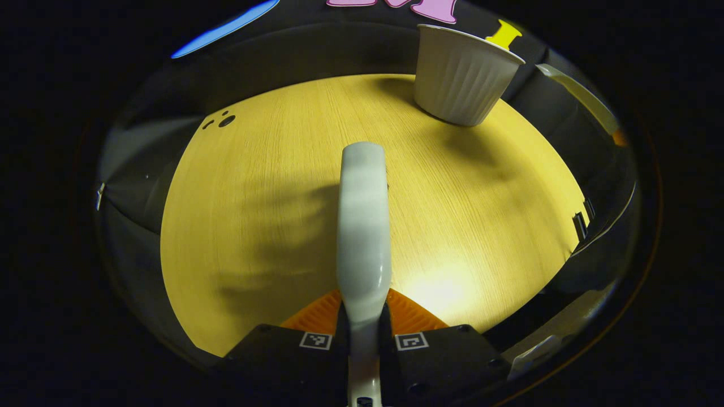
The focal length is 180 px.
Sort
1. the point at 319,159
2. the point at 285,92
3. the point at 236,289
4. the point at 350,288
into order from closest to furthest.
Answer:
the point at 350,288 < the point at 236,289 < the point at 319,159 < the point at 285,92

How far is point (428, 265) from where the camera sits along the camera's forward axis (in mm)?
206

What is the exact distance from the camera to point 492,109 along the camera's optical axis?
1.259 ft

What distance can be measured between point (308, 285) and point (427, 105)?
1.438 ft

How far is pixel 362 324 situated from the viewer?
9.5 centimetres

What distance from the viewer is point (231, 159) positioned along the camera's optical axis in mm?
279

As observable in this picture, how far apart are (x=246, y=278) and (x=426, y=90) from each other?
0.501m

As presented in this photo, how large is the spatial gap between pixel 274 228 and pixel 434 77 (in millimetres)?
414

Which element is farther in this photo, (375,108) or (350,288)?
(375,108)

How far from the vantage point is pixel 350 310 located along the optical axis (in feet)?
0.324

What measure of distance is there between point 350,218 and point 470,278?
20.1 cm

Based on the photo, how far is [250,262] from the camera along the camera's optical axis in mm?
202

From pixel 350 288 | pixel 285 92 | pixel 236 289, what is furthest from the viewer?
pixel 285 92

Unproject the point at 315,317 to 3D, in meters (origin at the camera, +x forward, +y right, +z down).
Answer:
(0.093, -0.029, 0.080)

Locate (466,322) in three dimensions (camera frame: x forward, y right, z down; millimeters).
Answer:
(167, 144, 180)

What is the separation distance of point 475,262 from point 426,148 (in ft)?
0.739

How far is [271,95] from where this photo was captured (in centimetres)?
38.8

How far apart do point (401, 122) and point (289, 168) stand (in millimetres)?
234

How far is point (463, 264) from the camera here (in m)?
0.205

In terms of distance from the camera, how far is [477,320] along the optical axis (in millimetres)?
166

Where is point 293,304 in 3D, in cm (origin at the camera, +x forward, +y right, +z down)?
(18.1, -8.4, 13.7)

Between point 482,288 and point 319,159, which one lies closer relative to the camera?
point 482,288

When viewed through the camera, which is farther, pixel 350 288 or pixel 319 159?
pixel 319 159
